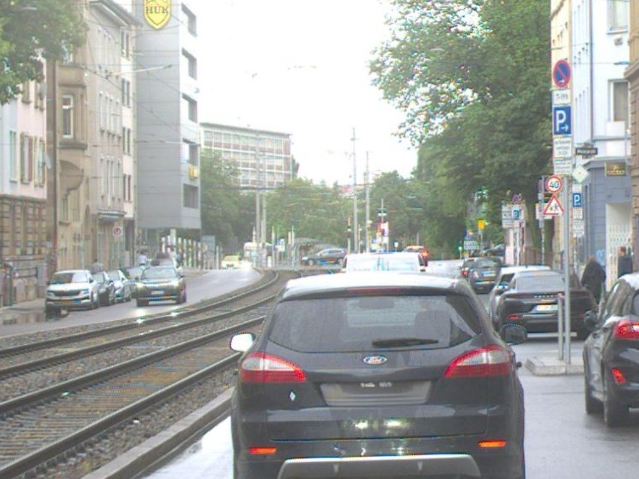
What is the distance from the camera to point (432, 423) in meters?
16.7

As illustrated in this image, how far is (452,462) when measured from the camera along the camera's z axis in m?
16.7

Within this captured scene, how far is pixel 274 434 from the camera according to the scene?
1687cm

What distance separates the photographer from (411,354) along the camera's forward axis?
54.9ft

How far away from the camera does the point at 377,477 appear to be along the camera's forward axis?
1736cm

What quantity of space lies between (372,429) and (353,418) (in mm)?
185

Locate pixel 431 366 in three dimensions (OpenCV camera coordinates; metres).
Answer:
(0.64, 0.72, 16.72)

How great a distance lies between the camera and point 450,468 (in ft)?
54.7

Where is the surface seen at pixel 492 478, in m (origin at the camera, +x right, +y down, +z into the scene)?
(1.00, 1.37, 16.81)

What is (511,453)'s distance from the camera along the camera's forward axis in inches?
656

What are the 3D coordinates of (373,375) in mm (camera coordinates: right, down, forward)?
(309, 776, 16684)

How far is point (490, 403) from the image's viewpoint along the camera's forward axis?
16.8 meters

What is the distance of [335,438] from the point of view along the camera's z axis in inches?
663
